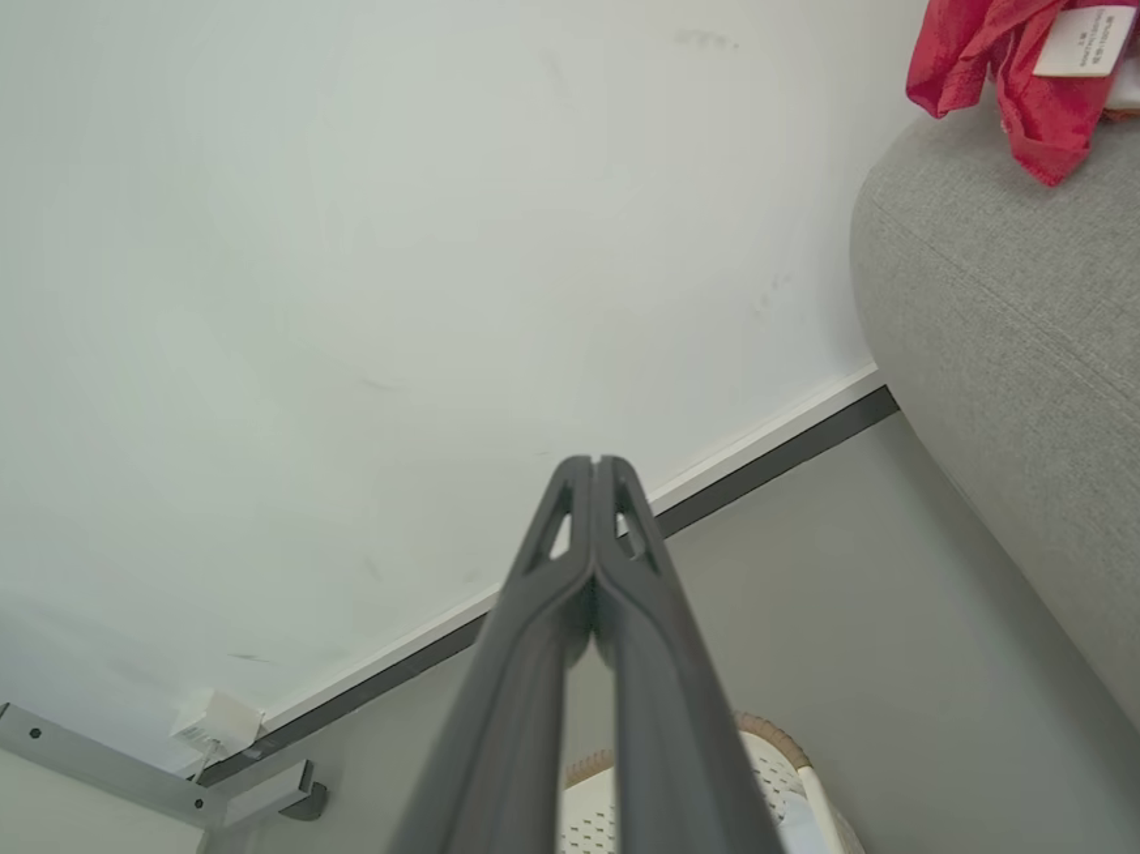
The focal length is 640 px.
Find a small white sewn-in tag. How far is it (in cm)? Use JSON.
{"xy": [1081, 52], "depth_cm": 23.6}
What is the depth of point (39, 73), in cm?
46.8
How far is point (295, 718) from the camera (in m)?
0.966
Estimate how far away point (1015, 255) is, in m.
0.278
